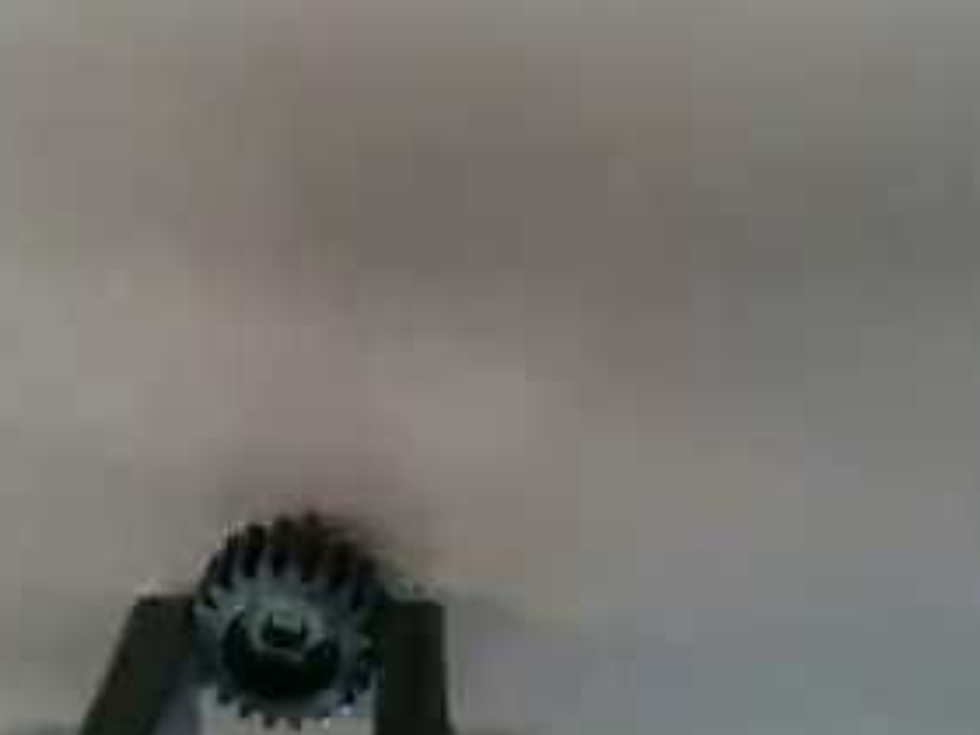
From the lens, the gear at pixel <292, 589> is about 14 centimeters away.
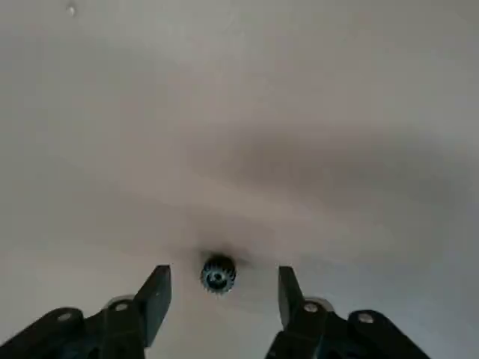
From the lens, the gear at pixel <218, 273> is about 18 centimeters away.
